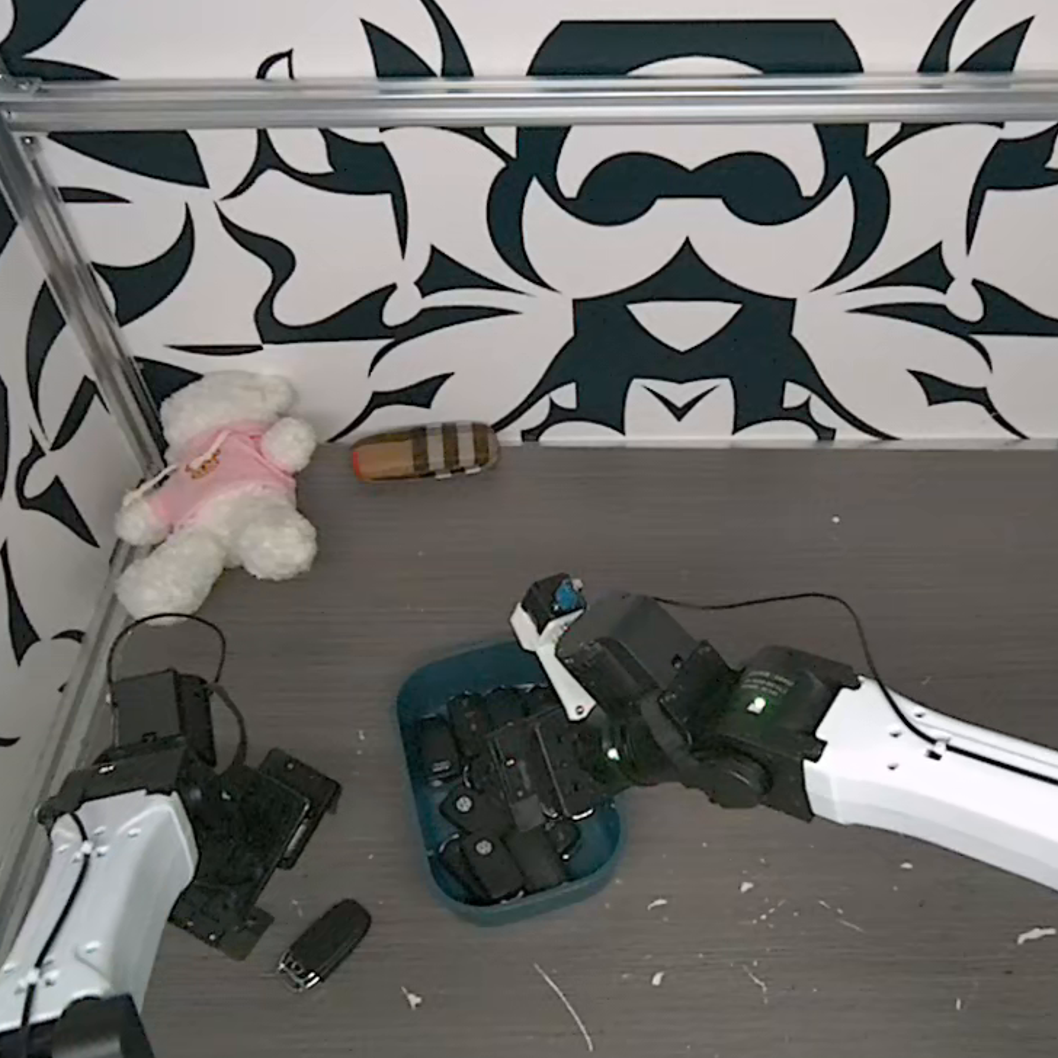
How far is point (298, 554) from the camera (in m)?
0.993
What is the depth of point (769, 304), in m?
1.131
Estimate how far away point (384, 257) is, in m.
1.078
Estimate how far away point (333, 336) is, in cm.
113.3
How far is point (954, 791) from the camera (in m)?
0.527
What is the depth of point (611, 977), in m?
0.866
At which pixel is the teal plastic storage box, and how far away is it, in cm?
(435, 676), 96.7 cm
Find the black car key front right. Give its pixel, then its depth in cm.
(541, 853), 90.1 cm
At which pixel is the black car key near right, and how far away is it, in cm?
(483, 823), 92.6 cm
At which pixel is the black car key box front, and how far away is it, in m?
(473, 866), 0.891 m
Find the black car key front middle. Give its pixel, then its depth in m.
(441, 750), 0.962 m
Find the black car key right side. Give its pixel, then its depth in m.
(576, 791), 0.697 m
